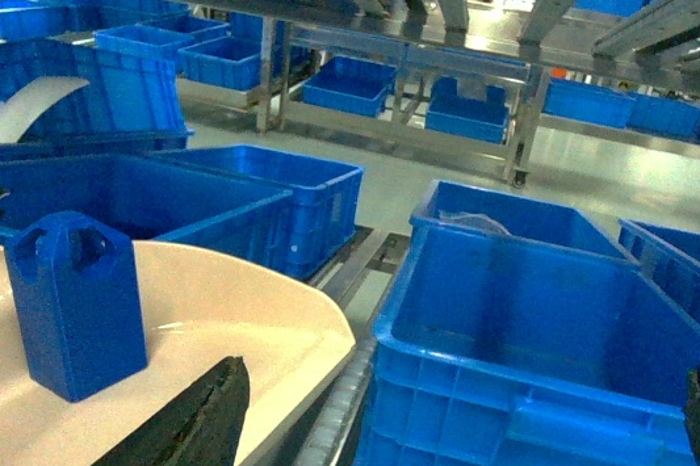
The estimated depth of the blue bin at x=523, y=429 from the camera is thirty-six centimetres.
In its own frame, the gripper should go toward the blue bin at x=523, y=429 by seven centimetres right and twenty-two centimetres down.
